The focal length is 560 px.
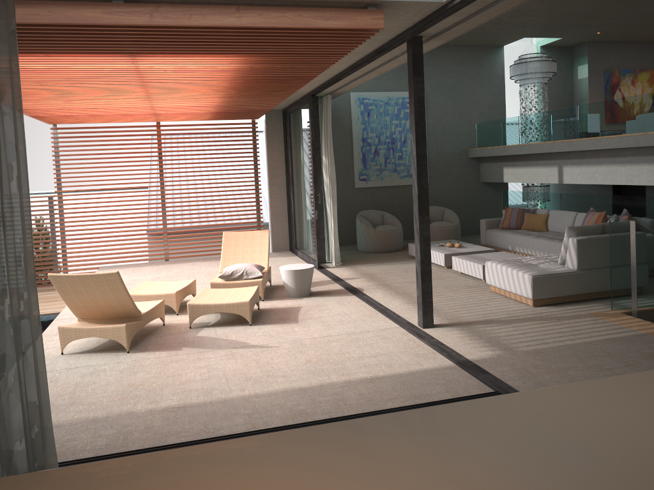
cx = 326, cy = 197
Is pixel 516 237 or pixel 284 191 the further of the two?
pixel 284 191

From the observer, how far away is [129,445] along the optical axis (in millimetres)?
3591

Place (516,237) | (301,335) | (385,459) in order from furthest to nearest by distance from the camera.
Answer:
(516,237), (301,335), (385,459)

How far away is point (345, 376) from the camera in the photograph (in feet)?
15.0

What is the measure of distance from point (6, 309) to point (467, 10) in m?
4.03

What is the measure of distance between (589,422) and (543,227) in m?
8.79

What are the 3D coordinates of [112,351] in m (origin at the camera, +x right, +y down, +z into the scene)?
(-2.11, 1.52, 5.54)

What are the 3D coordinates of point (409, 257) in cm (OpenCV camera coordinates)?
(149, 108, 1022)

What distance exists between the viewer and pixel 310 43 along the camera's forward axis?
16.0 feet

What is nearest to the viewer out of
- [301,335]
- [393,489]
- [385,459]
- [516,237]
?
[393,489]

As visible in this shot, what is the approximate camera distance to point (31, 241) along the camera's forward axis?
3.01 meters

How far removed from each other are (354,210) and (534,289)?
20.4 ft

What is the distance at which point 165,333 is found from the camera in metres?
6.11

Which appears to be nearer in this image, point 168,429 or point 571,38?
point 168,429

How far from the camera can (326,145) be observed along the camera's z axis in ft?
31.9

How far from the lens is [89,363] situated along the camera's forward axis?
521 centimetres

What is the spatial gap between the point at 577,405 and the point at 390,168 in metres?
10.7

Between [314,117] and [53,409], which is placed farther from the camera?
[314,117]

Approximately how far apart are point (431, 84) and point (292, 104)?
3.60m

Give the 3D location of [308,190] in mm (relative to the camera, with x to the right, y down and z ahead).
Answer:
(-319, -127, 9885)

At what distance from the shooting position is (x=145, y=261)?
15.2m

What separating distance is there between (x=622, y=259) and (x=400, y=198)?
660 centimetres

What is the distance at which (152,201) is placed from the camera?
15.2 m
